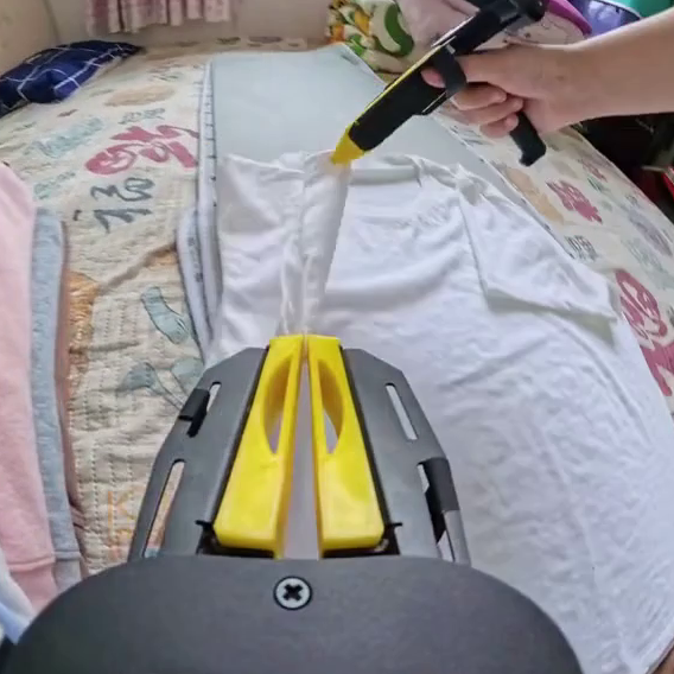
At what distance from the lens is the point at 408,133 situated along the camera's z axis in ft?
1.786

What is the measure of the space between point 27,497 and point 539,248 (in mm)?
531

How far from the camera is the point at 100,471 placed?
0.189 metres

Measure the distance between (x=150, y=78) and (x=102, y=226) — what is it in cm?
72.2

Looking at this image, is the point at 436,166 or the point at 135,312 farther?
the point at 436,166

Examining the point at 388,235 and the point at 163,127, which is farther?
the point at 163,127

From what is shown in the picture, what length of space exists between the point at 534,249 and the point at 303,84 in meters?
0.644

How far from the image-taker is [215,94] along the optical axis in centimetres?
56.5

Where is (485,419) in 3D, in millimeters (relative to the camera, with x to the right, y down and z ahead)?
(118, 64, 244)

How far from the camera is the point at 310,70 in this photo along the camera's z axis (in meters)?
0.744

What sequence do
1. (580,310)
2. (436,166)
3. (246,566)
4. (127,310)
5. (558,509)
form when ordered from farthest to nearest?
1. (436,166)
2. (580,310)
3. (127,310)
4. (558,509)
5. (246,566)

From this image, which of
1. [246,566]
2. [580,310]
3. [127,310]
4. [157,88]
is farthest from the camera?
[157,88]

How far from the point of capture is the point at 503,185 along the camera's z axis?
0.503 metres

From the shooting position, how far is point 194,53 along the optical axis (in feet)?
2.993

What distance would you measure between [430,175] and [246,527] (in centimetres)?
48.8

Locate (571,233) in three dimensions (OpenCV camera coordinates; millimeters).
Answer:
(417, -177, 492)

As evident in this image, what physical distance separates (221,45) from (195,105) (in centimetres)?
94.9

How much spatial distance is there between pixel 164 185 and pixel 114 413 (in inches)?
12.32

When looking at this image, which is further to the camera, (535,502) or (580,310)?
(580,310)

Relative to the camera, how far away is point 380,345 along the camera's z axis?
26.4 cm

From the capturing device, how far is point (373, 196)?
0.385 m

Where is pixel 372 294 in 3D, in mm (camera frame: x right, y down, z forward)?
(31, -37, 291)

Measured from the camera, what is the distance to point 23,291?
158 millimetres
